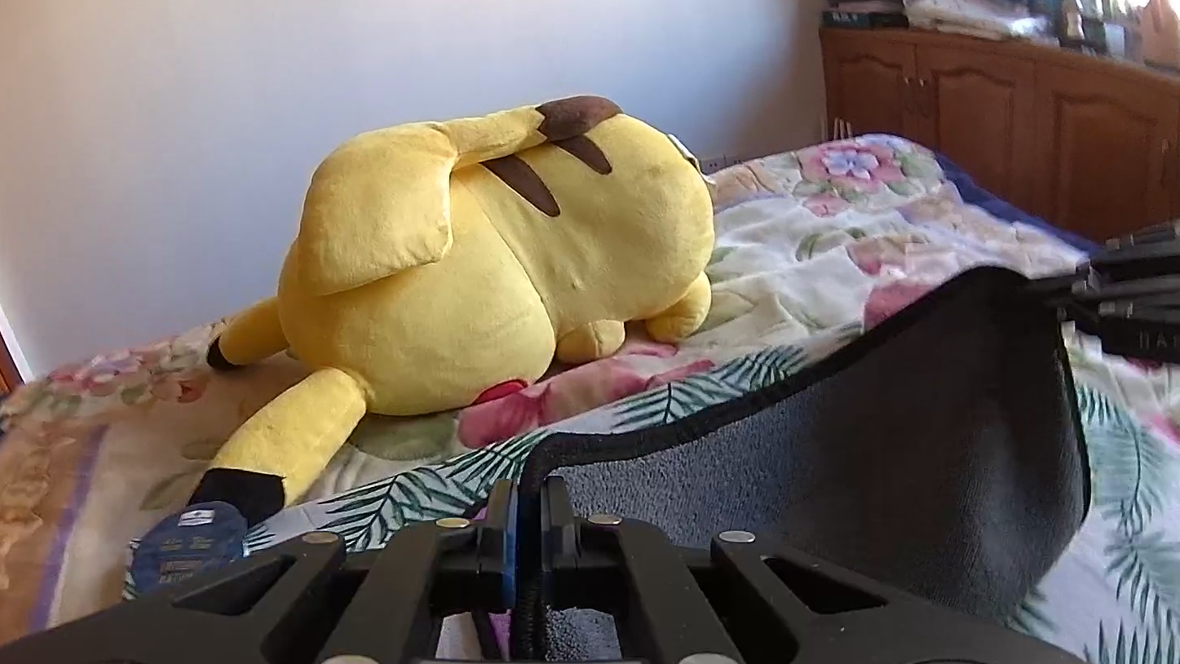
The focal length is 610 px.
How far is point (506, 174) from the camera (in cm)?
45.6
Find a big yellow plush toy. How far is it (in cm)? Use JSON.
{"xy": [457, 256], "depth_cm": 42.0}
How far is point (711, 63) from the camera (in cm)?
139.9
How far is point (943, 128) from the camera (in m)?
1.15
